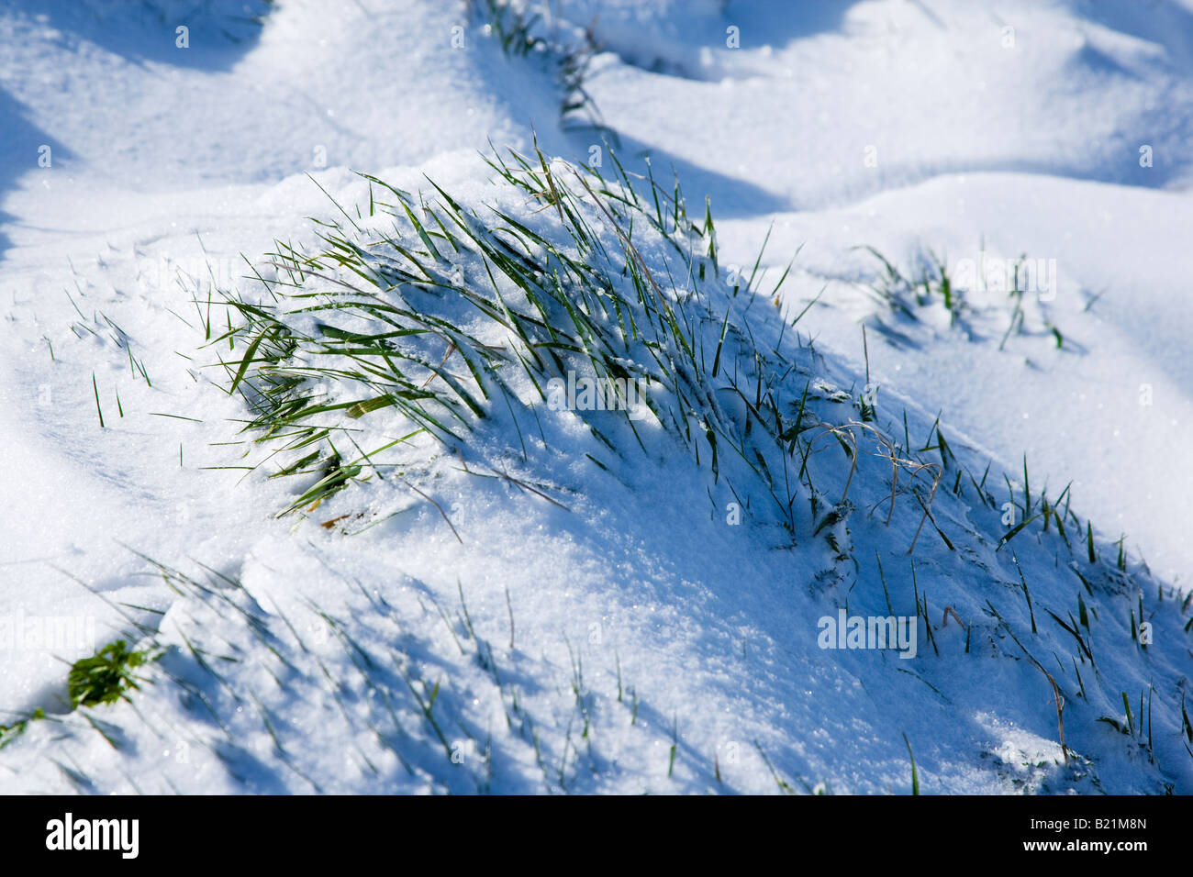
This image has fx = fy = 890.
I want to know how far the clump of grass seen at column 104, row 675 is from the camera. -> 710 mm
